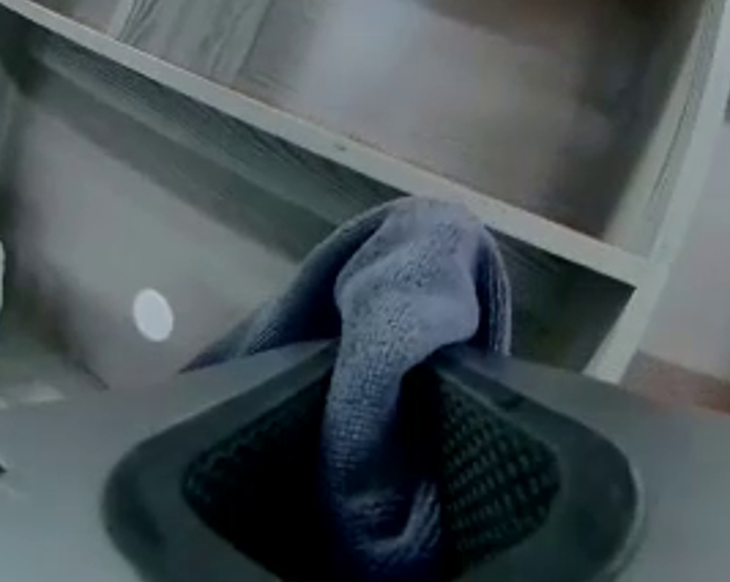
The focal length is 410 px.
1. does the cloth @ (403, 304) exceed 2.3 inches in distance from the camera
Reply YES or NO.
YES
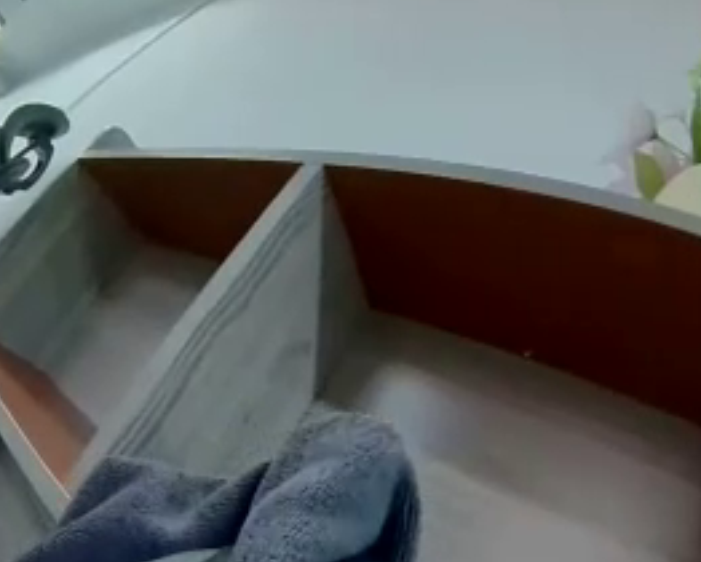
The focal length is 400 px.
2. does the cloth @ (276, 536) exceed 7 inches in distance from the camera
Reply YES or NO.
NO
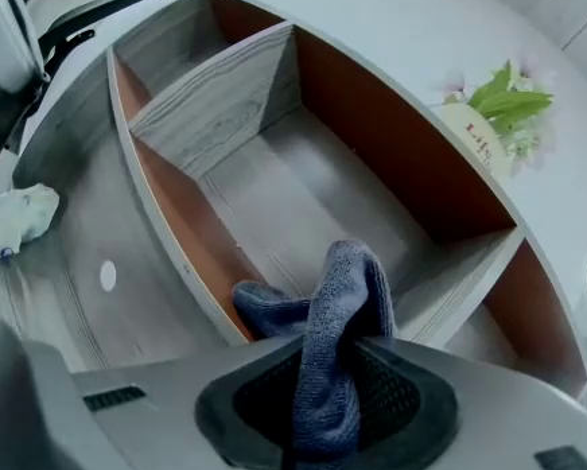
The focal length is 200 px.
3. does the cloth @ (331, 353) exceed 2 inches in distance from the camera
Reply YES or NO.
YES
